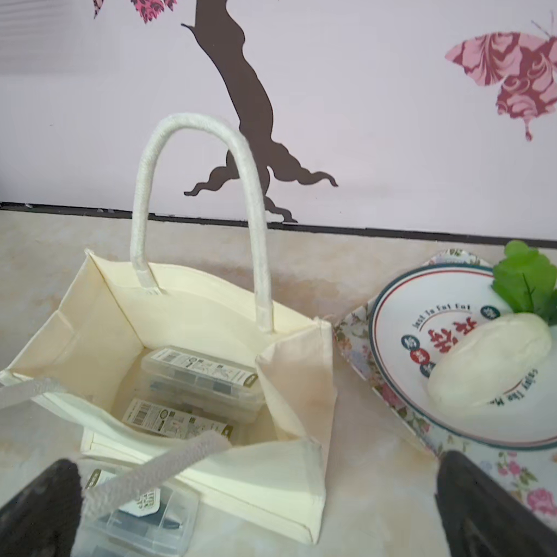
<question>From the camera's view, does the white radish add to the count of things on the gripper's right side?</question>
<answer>yes</answer>
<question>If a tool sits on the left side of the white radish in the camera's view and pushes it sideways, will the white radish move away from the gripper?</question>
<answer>yes</answer>
